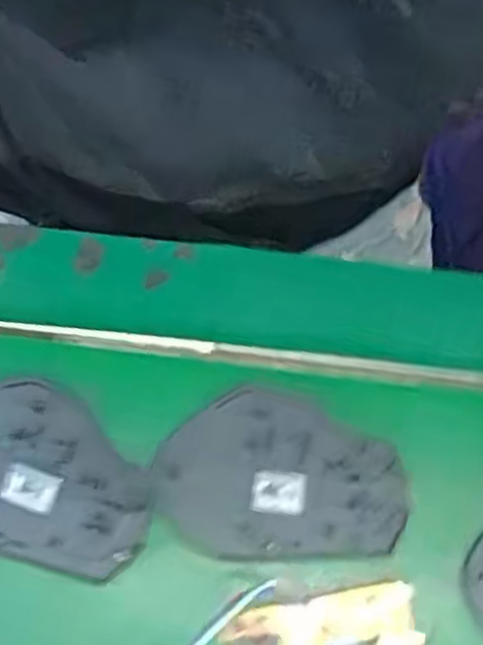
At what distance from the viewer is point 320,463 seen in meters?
0.34

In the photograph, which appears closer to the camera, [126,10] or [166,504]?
[126,10]

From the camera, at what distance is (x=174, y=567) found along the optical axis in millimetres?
328

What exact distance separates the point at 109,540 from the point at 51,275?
0.412 feet

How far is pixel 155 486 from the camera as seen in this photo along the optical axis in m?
0.34

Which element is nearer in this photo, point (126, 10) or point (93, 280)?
point (126, 10)

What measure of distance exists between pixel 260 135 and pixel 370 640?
219 mm

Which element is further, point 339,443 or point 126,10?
point 339,443

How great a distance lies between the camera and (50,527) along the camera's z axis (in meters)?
0.33

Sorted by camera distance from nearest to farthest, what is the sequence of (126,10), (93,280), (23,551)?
1. (126,10)
2. (23,551)
3. (93,280)

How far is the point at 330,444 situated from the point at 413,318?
8.1cm

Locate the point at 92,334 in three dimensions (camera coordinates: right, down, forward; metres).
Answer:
(-0.071, 0.006, 0.355)

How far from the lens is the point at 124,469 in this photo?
0.34m

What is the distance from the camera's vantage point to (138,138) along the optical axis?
36.2cm

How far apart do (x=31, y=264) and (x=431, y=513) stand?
0.22 metres

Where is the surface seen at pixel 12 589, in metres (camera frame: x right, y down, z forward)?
(-0.098, 0.113, 0.321)

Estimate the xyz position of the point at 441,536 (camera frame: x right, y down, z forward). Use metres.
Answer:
(0.088, 0.094, 0.341)

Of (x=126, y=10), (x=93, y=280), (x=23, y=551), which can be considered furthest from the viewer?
(x=93, y=280)

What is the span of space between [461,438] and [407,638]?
91mm

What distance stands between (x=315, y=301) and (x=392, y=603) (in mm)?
141

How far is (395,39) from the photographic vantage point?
244 millimetres

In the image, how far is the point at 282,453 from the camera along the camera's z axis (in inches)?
13.52

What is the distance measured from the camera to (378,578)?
332 mm
